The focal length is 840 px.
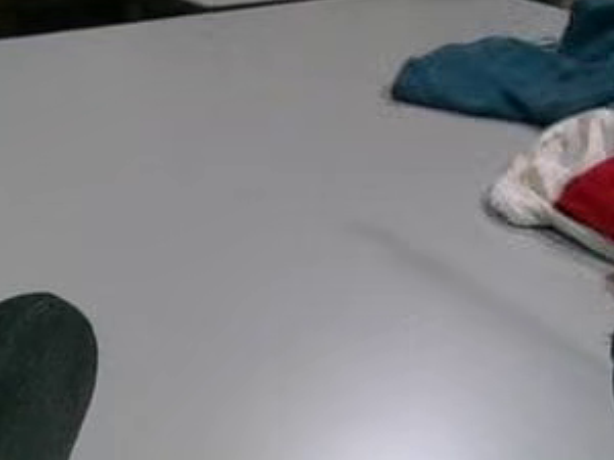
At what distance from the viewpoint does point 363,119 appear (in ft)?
1.796

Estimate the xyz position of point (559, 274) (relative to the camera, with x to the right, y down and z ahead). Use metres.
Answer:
(0.117, 0.022, 0.390)

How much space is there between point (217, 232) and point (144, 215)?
0.123 ft

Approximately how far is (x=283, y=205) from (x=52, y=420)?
33.7 centimetres

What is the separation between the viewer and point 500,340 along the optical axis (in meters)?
0.335

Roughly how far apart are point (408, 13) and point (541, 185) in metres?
0.421

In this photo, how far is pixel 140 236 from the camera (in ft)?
1.235

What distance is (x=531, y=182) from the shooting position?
452mm

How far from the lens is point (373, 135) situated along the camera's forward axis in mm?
523

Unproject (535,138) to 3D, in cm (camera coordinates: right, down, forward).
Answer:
(14.7, -5.9, 54.9)

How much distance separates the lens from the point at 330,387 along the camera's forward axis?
11.60 inches

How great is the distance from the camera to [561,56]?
0.637 meters

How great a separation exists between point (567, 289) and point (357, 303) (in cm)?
10.2

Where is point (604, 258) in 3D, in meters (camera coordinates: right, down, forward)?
(0.145, 0.015, 0.409)

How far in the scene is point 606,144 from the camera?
464 millimetres

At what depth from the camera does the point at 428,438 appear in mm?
276
